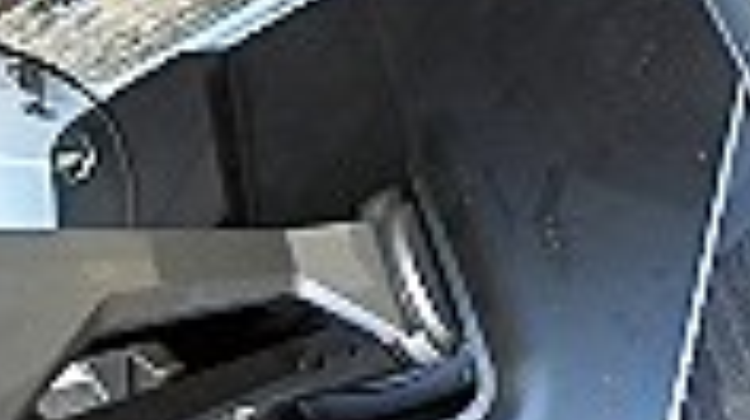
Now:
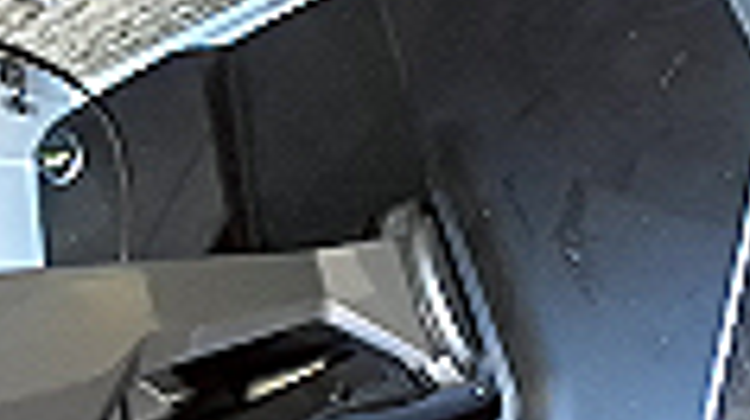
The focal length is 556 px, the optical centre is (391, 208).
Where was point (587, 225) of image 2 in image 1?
[564, 210]
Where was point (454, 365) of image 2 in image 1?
[428, 341]
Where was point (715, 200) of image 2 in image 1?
[685, 183]
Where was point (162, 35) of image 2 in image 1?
[169, 41]
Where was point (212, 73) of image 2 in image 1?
[214, 76]
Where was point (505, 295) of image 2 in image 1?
[484, 279]
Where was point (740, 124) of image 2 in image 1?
[709, 108]
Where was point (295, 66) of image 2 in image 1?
[292, 65]
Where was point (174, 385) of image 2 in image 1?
[166, 359]
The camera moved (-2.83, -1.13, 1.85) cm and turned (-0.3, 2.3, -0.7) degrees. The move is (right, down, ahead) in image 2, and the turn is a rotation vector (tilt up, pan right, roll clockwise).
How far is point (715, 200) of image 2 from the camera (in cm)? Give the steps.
In image 1: (685, 183)
Lens distortion: small
With the camera's turn undone = (685, 183) rotated by (0.3, -2.3, 0.7) degrees = (657, 184)
Disparity in x = 657 - 715 = -58 px
Pixels from centre = 657 - 391 = 266 px
Depth = (focal length * move right - pixels from centre * move ahead) / disparity = (556 * (-2.83) - 266 * 1.85) / (-58) = (-1573.48 - 492.1) / (-58) = -2065.58 / (-58) = 35.6 cm
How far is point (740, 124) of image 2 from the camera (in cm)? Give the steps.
In image 1: (709, 108)
Lens distortion: small
With the camera's turn undone = (709, 108) rotated by (0.3, -2.3, 0.7) degrees = (681, 111)
Disparity in x = 681 - 740 = -59 px
Pixels from centre = 681 - 391 = 290 px
Depth = (focal length * move right - pixels from centre * move ahead) / disparity = (556 * (-2.83) - 290 * 1.85) / (-59) = (-1573.48 - 536.5) / (-59) = -2109.98 / (-59) = 35.8 cm
